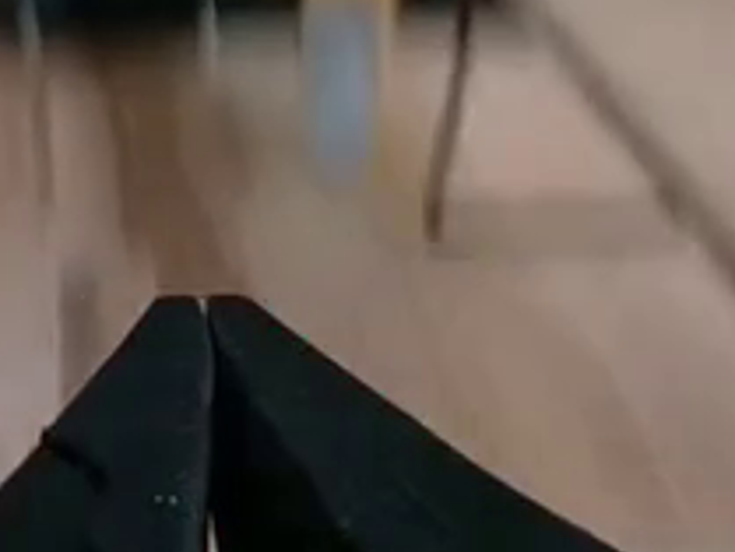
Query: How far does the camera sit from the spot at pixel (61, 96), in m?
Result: 0.625 meters
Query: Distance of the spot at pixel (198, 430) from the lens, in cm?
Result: 7.7 centimeters
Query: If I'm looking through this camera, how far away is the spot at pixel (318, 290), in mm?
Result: 523 millimeters
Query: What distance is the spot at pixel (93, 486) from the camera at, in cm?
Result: 6.7 centimeters
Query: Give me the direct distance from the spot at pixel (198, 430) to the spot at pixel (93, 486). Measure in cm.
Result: 1.1 centimeters
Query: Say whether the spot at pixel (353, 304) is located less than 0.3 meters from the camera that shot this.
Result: no
